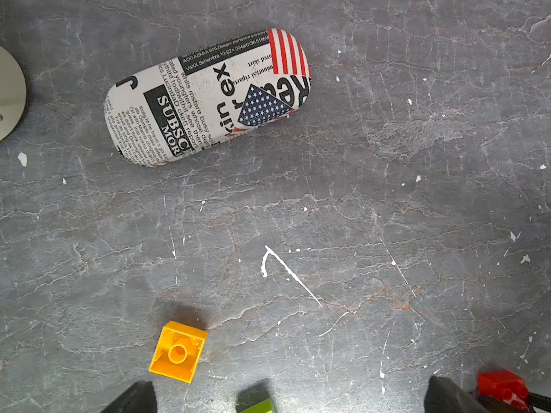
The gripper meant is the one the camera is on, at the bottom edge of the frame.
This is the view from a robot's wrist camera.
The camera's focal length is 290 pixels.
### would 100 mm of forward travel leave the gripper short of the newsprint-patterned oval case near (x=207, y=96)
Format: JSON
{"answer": true}

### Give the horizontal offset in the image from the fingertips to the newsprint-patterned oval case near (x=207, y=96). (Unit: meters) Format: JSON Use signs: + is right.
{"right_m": -0.062}

